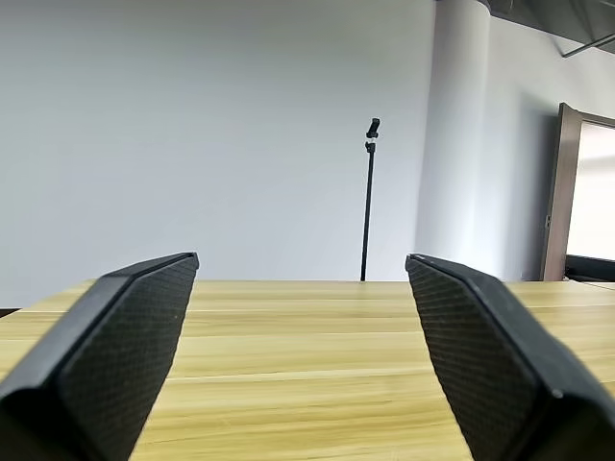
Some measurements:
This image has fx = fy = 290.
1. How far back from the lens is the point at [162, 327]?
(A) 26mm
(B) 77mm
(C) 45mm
(B) 77mm
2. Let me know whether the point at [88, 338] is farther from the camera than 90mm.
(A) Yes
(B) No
(B) No
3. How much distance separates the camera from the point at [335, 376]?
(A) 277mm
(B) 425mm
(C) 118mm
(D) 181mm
(B) 425mm
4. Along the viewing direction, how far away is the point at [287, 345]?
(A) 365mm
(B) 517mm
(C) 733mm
(B) 517mm
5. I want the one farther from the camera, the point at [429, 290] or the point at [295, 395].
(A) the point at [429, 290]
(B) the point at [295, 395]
(B) the point at [295, 395]
